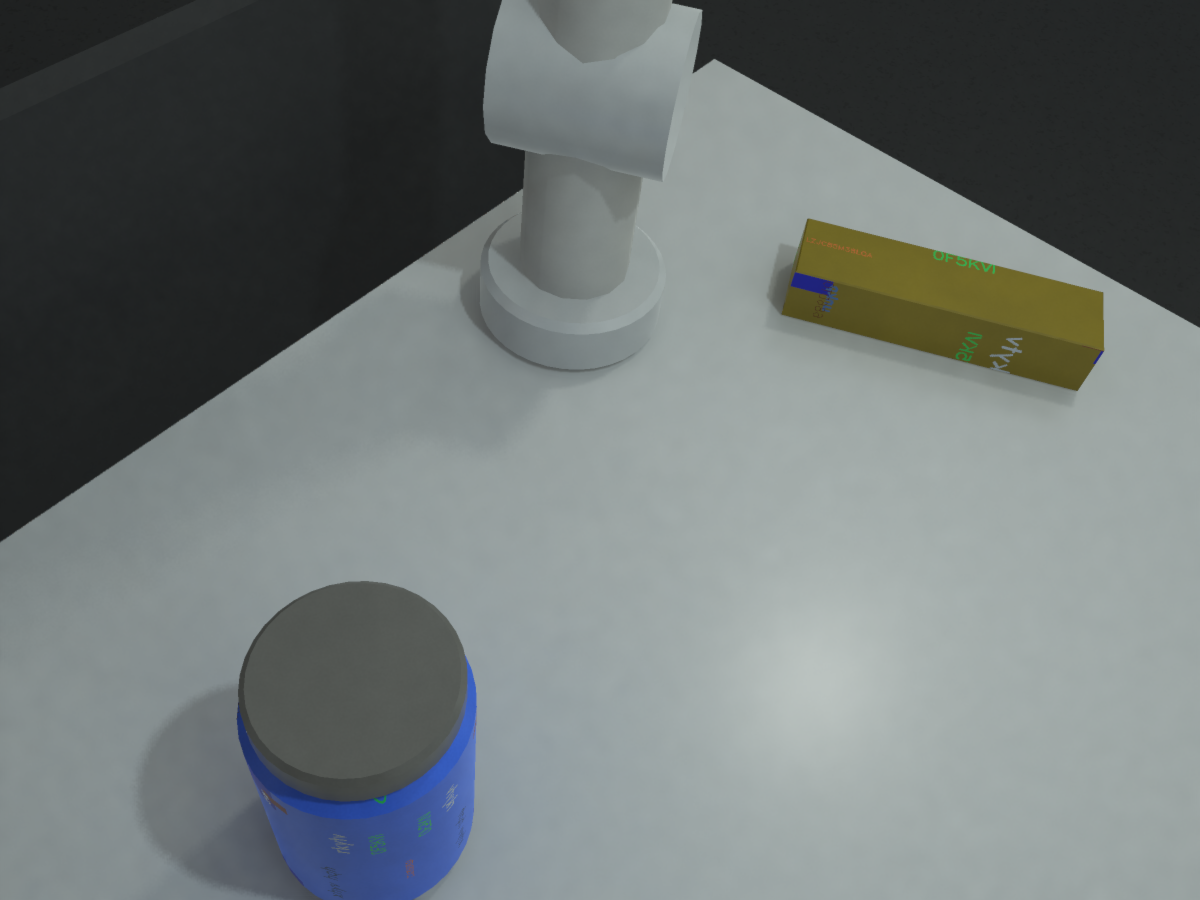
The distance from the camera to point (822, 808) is 0.471 m.
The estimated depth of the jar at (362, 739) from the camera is 0.341 m.
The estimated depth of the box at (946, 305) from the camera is 0.611 m.
